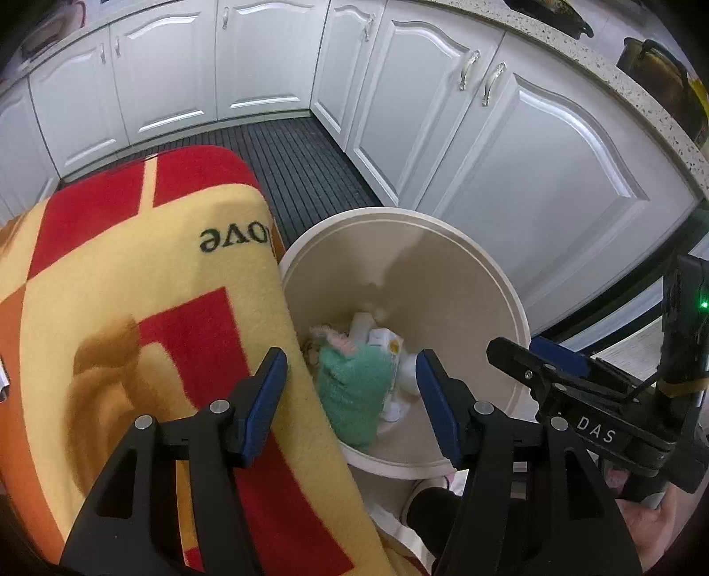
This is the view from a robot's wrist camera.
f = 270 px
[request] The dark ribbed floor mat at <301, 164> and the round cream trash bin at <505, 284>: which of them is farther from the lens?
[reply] The dark ribbed floor mat
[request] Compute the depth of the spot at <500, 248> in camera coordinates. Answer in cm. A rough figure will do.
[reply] 50 cm
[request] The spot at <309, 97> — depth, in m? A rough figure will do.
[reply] 1.08 m
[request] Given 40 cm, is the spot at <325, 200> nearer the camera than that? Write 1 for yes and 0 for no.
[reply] 0
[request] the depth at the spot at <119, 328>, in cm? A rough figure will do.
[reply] 11 cm
